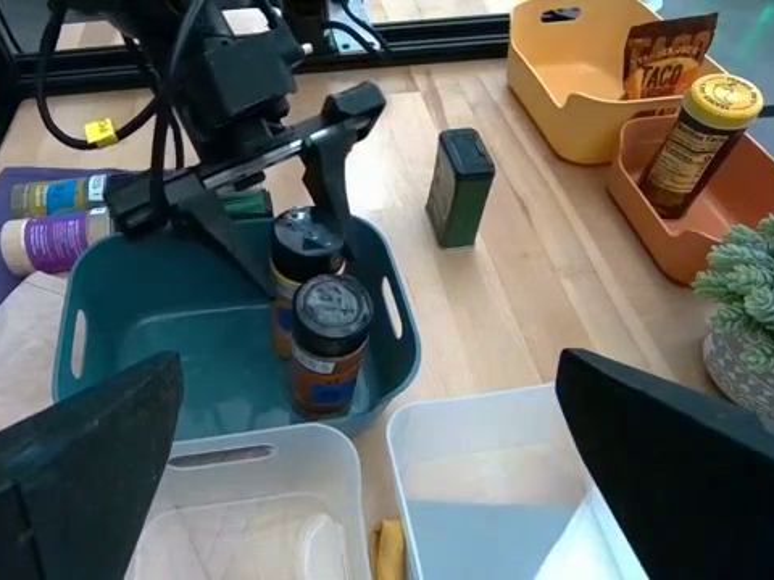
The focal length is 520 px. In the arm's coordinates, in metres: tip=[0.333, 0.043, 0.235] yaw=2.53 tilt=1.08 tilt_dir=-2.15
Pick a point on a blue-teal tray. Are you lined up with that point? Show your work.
Blue-teal tray: pixel (124, 348)
Going straight down, the gripper lands: below the image
Gap right in the image ≈ -0.163 m
Gap up in the image ≈ 0.161 m
Image right, in the arm's axes = (cos(yaw), sin(yaw)) = (cos(2.53), sin(2.53)) = (-0.819, 0.574)
Image up, in the arm's axes = (-sin(yaw), cos(yaw)) = (-0.574, -0.819)
Move = gap right * image right + gap up * image up = -0.163 * (-0.819, 0.574) + 0.161 * (-0.574, -0.819) = (0.041, -0.225) m
New position = tip + move = (0.333, 0.043) + (0.041, -0.225) = (0.374, -0.182) m
Distance to move = sqrt(0.041^2 + (-0.225)^2) = 0.229 m
Lined up (within 0.02 m)? 0.229 >= 0.02, so no
